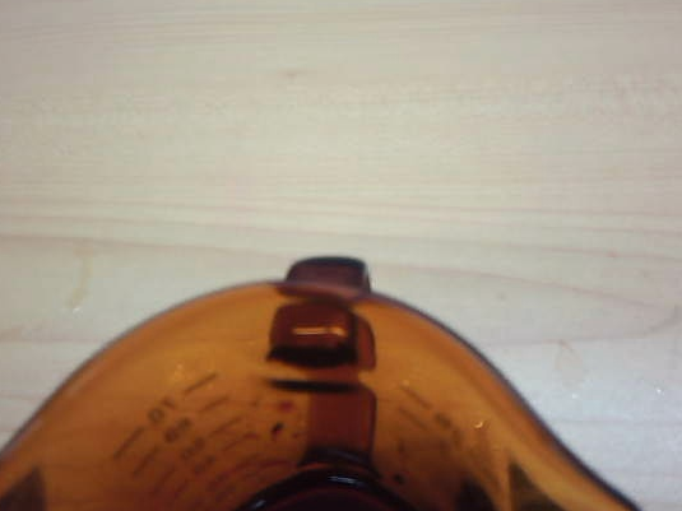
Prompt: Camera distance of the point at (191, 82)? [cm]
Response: 22.7 cm

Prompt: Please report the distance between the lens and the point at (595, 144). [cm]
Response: 17.9 cm

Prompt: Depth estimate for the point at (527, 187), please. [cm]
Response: 17.0 cm

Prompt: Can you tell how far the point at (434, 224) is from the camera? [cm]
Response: 16.4 cm

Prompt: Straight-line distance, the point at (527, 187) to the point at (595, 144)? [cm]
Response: 2.9 cm

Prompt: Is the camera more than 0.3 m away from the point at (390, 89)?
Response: No

